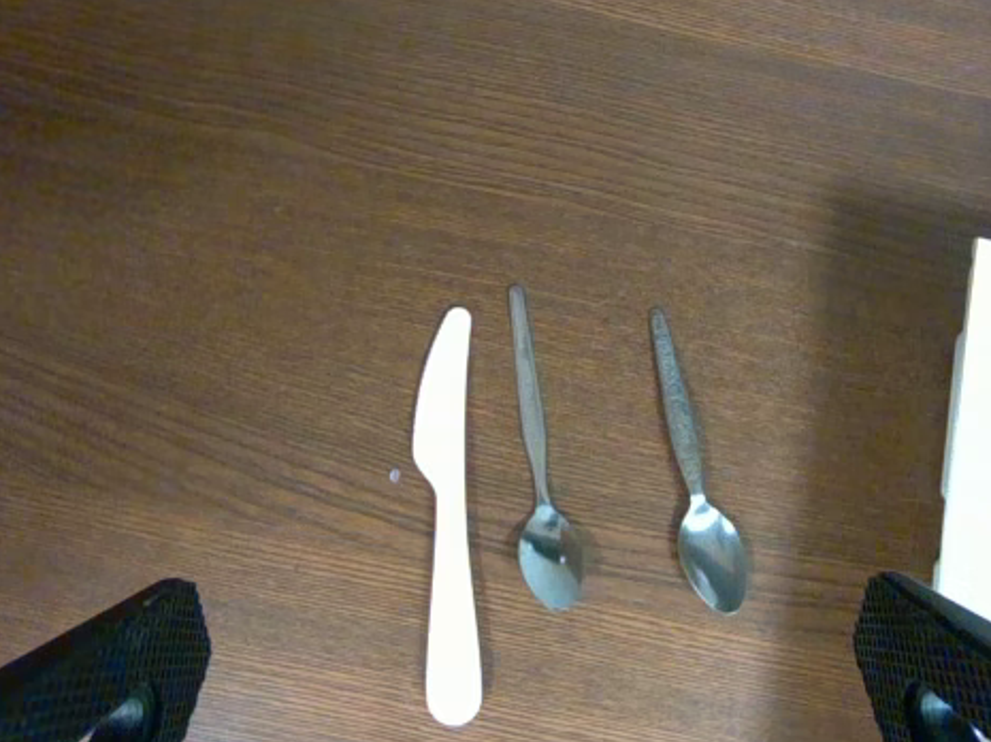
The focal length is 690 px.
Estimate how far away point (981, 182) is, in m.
0.34
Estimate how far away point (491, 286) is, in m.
0.32
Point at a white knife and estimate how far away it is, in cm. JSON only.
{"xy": [437, 429], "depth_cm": 30.4}
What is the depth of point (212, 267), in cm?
31.5
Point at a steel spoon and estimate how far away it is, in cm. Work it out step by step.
Location: (550, 549)
Edges: (520, 288), (555, 608)
Apparent span = sqrt((555 - 520)**2 + (608 - 288)**2) = 322 px
Actual span ~ 14.1 cm
Depth = focal length * actual span / apparent span = 690 * 14.1 / 322 = 30.2 cm
